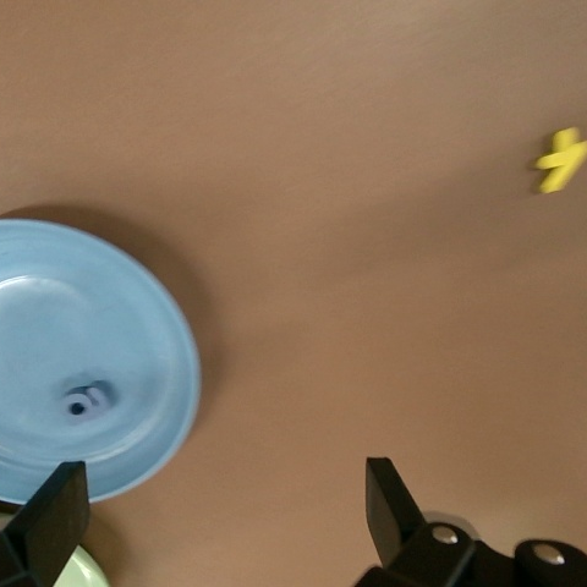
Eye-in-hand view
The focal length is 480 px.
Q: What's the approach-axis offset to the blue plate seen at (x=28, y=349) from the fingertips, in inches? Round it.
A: I'd say 6 inches.
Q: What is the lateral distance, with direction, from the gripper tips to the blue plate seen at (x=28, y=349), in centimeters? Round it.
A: 14 centimeters left or so.
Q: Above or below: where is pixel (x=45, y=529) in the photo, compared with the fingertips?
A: In the photo, pixel (x=45, y=529) is below the fingertips.
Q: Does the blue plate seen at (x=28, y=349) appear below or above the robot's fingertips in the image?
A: In the image, the blue plate seen at (x=28, y=349) is above the robot's fingertips.
